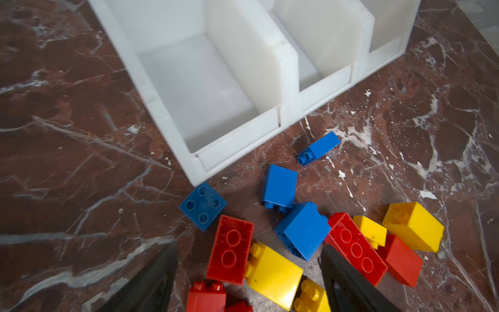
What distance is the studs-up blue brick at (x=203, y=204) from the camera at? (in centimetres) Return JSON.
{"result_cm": 16.4}
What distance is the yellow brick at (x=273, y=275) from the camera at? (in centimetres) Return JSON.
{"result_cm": 14.8}
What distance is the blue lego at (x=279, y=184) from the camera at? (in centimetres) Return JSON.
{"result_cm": 18.9}
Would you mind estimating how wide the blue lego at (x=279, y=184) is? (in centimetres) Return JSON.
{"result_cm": 3.5}
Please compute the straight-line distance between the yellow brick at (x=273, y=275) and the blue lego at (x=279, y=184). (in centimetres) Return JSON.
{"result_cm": 7.8}
